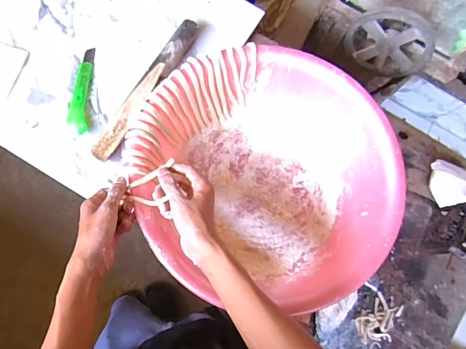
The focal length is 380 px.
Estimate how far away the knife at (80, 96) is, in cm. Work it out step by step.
Opposite edges: (87, 49), (81, 134)
Physical size parallel to the image plane ≈ 15.4 cm
Size in the image = √((87 - 81)² + (134 - 49)²) = 85 px
Depth = focal length × physical size / size in the image = 380 × 15.4 / 85 = 68.8 cm
